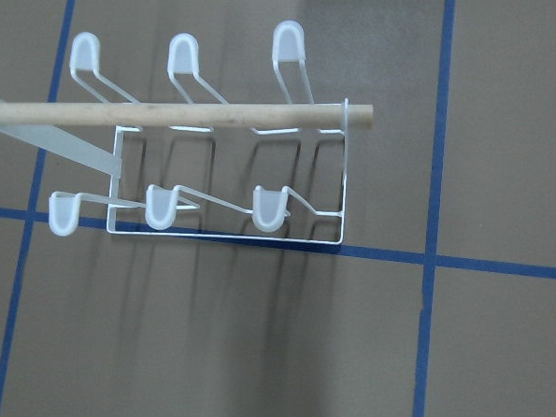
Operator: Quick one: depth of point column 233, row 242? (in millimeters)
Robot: 414mm.
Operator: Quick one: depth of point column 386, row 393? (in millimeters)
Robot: 379mm.
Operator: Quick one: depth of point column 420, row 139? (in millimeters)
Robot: 404mm.
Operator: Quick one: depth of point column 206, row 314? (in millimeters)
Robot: 409mm.
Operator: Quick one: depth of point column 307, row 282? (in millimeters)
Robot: 401mm.
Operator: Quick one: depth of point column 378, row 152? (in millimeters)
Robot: 407mm.
